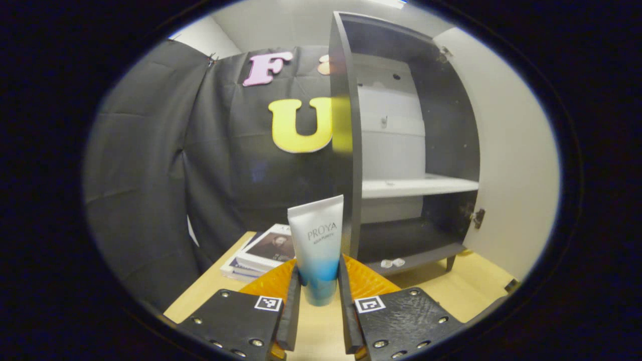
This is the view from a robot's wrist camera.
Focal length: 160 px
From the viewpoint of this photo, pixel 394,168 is 542mm away.
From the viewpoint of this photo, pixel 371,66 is 490mm away.
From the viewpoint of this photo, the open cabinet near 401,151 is 538mm away.
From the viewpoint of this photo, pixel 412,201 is 532mm away.
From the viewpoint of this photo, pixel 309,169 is 776mm away.
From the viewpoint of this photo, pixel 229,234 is 763mm away.
